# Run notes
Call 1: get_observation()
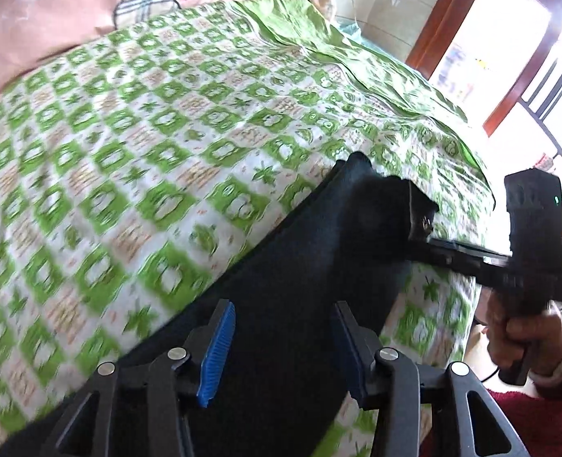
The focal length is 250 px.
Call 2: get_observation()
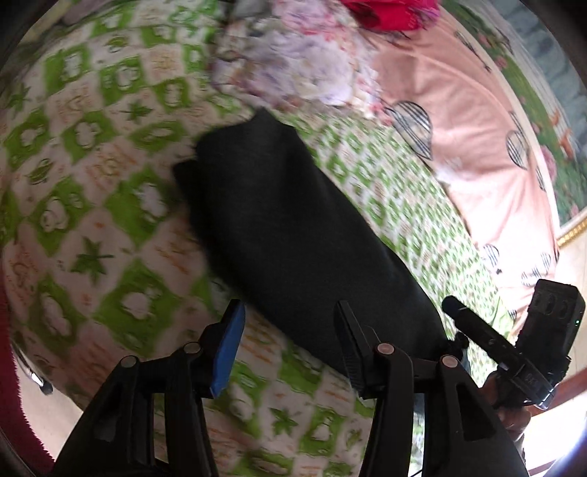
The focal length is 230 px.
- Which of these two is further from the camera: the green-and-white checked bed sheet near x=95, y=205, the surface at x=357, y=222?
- The surface at x=357, y=222 lies farther out.
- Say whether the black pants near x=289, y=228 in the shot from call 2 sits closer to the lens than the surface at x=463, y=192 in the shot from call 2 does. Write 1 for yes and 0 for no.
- 1
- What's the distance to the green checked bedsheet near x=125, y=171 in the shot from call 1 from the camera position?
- 0.200 meters from the camera.
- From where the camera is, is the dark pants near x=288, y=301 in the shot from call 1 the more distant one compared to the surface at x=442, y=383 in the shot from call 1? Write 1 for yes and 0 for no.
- 1
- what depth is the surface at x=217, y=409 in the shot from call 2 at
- It's about 0.101 meters away.
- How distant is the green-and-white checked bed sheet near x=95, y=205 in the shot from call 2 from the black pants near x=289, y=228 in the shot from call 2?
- About 0.132 meters.
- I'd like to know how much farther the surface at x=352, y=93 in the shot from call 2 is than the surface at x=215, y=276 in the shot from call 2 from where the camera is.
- 0.218 meters farther.
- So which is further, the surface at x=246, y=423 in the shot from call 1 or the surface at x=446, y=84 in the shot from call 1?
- The surface at x=446, y=84 in the shot from call 1.
